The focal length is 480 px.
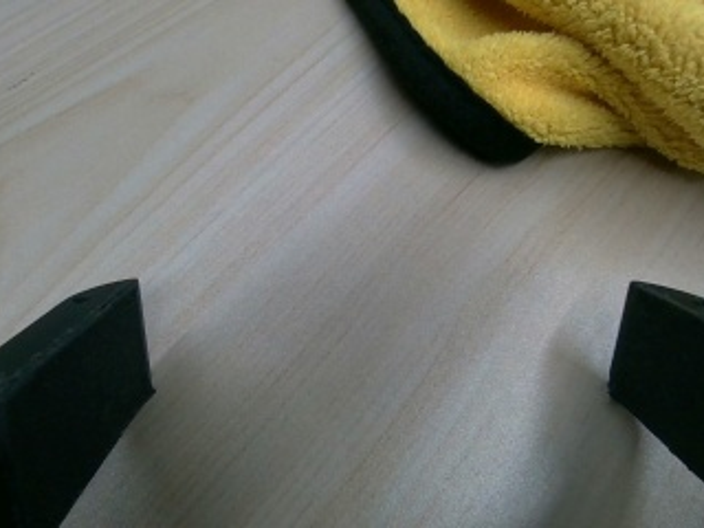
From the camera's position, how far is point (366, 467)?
0.091 metres

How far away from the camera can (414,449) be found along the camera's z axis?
0.093m

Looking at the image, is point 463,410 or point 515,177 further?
point 515,177

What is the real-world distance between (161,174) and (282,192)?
0.032 m

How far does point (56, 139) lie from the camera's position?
0.124 metres

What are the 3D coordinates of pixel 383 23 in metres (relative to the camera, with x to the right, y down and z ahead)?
(0.009, -0.067, 0.132)

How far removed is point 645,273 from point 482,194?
0.041 meters

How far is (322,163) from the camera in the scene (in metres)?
0.123

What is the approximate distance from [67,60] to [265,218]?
0.082 metres

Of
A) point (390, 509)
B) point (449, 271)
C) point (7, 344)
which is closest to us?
point (7, 344)

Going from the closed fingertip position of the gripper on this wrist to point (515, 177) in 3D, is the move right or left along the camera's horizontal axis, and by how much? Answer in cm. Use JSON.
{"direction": "right", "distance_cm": 3.6}

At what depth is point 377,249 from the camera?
0.369 ft

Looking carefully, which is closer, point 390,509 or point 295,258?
point 390,509

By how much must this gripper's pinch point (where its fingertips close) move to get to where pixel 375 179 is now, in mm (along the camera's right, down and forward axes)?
(0, -29, 7)

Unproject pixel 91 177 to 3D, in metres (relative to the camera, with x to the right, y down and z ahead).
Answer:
(-0.066, -0.022, 0.119)

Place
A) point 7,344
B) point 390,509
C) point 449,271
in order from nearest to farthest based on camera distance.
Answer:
point 7,344 → point 390,509 → point 449,271

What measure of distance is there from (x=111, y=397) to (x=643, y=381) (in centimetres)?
8.6

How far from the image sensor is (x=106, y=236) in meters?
0.111

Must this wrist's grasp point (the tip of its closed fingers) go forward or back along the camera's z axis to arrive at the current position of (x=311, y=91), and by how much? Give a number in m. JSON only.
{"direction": "forward", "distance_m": 0.020}

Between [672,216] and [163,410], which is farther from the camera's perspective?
[672,216]

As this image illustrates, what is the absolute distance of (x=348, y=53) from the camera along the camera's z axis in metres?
0.141

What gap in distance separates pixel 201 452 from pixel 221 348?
0.021m

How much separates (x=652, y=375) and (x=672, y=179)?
0.224 feet

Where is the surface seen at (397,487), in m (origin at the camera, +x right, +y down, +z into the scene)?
(0.008, 0.042, 0.090)

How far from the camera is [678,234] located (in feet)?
0.384

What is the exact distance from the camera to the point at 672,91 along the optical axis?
0.108 meters

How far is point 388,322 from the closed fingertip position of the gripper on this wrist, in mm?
11
